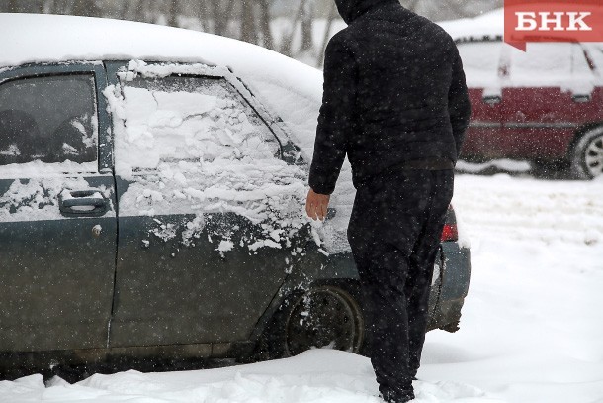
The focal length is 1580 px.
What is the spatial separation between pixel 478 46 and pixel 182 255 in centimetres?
1290

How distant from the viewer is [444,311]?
7.17 m

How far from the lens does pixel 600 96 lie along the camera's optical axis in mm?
17895

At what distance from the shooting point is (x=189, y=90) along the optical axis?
6972 mm

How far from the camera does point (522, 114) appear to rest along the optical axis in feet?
58.8

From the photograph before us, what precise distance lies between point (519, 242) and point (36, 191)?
713cm

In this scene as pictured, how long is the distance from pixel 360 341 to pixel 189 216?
105 cm

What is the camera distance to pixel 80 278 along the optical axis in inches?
256

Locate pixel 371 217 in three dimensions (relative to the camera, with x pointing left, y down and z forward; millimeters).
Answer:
(-269, 61, 6118)

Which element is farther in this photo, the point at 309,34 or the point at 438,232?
the point at 309,34

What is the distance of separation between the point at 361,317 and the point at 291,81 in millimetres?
1125

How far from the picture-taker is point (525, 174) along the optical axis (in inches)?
749

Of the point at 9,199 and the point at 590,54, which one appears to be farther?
the point at 590,54

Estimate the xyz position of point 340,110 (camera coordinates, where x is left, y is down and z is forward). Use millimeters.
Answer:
(-147, -343, 5969)

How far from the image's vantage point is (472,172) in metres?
19.2

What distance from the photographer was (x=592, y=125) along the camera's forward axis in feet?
58.9

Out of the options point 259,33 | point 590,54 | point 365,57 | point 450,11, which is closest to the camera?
point 365,57

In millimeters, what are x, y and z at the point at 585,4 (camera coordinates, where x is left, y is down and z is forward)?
(-3637, -2517, 20252)

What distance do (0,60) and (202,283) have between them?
1.27 m

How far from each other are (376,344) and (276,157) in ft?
3.63

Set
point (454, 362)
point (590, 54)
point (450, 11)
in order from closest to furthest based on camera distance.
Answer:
point (454, 362) < point (590, 54) < point (450, 11)

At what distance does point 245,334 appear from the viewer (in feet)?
22.7

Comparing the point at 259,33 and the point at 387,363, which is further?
the point at 259,33
